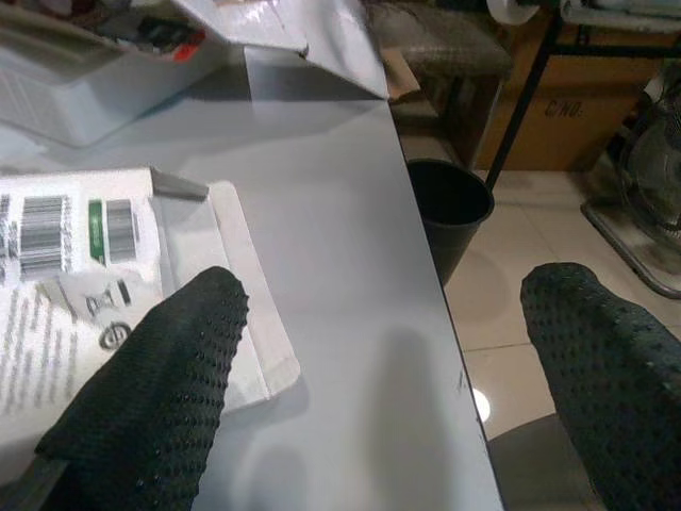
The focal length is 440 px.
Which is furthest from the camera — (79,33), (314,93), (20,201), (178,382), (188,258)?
(314,93)

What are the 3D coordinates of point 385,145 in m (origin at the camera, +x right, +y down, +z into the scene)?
(0.023, -0.062, 0.242)

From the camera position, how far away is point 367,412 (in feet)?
0.436

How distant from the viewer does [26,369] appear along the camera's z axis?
4.06 inches

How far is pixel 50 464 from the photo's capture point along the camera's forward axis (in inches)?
2.06

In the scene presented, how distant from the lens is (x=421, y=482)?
12.1 centimetres

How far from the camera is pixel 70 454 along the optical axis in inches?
2.08

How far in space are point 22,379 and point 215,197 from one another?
0.100m

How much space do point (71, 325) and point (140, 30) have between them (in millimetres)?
157

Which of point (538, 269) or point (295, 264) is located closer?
point (538, 269)

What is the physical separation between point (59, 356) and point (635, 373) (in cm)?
12.2

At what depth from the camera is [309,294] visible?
16.0cm

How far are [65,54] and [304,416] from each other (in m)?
0.198

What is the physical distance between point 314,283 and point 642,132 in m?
1.235

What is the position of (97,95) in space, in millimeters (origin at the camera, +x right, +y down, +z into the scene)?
(-118, -76, 205)

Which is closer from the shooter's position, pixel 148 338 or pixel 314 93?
pixel 148 338

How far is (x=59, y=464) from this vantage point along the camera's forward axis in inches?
2.05

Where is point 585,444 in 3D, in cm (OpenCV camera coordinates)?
(4.1, 3.2, 7.3)

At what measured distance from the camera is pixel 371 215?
0.651ft

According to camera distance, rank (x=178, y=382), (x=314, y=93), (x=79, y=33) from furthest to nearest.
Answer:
(x=314, y=93)
(x=79, y=33)
(x=178, y=382)

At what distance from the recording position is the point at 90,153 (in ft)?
0.677

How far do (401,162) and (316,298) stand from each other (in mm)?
107

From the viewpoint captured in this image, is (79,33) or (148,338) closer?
(148,338)
